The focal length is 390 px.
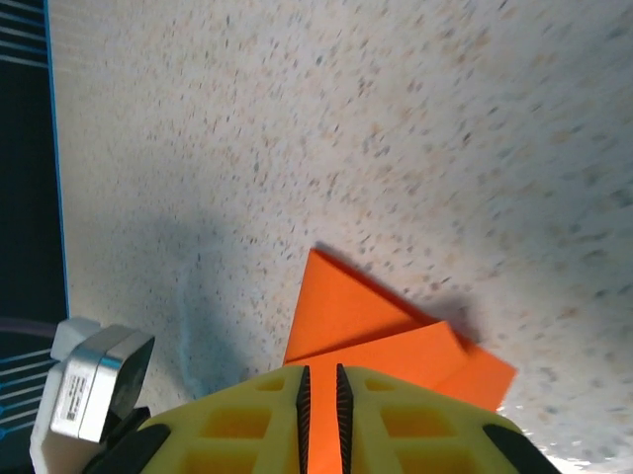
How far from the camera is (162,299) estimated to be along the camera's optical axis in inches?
11.98

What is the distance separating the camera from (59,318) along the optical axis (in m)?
0.606

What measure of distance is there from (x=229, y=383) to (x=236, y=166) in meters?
0.134

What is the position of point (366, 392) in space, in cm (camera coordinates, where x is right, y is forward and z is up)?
(0.9, 7.4, -2.9)

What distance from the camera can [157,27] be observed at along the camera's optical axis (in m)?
0.274

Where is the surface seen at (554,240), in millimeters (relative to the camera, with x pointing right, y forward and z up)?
(66, 107, 0)

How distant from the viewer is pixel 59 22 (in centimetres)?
46.5

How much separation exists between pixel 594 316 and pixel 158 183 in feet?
0.920

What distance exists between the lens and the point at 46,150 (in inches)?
22.43

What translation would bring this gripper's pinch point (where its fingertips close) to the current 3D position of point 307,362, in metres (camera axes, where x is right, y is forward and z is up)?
(-0.006, 0.087, -0.022)

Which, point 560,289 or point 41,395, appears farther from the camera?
point 41,395

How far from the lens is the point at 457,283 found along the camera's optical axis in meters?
0.128

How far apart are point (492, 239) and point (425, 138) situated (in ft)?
0.133

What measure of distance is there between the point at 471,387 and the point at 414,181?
0.236 feet

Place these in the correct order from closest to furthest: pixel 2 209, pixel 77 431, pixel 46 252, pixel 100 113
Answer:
pixel 77 431 → pixel 100 113 → pixel 2 209 → pixel 46 252

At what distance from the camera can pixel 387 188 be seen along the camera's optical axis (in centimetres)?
14.5

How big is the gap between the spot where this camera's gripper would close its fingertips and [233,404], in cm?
2.8

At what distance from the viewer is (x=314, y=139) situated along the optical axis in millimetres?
171

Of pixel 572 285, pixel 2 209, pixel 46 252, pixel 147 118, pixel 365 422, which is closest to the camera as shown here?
pixel 365 422

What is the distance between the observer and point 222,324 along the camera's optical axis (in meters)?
0.241

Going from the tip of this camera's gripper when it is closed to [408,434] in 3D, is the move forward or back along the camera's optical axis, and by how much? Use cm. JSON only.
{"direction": "back", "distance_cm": 2.2}

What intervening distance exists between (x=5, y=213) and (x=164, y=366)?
0.421 m

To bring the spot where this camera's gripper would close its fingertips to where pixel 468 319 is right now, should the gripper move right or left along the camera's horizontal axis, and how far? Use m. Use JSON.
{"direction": "right", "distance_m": 0.048}

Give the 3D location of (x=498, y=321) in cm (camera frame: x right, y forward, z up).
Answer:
(5.6, 11.9, -2.5)

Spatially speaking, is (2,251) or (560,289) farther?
(2,251)

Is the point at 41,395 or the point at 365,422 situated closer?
the point at 365,422
